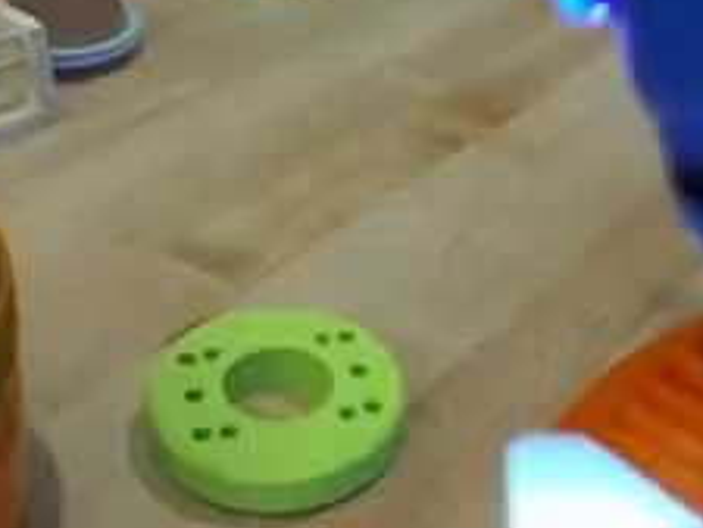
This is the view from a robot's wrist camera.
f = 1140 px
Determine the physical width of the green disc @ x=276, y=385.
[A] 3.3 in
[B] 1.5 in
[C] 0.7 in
A
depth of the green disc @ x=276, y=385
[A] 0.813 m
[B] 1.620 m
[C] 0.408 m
C
